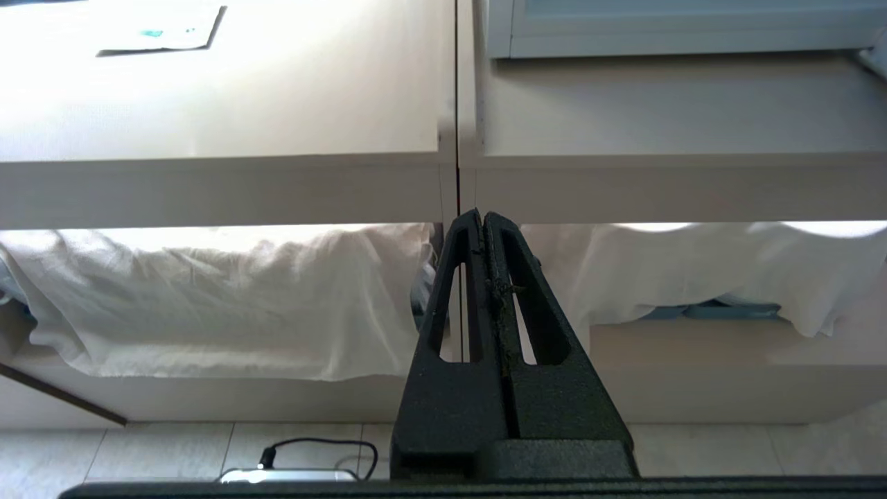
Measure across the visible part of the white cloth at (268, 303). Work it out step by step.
True span ≈ 66.8 cm
Edges: (30, 308), (409, 301)
Span in pixels = √((409 - 30)² + (308 - 301)²) = 379 px
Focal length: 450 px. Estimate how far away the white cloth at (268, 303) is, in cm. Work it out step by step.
Depth = focal length · true span / span in pixels = 450 · 66.8 / 379 = 79.3 cm
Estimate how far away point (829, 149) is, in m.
0.36
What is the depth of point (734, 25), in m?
0.40
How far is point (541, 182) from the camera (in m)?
0.40
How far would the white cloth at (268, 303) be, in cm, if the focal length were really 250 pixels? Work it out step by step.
Depth = focal length · true span / span in pixels = 250 · 66.8 / 379 = 44.1 cm
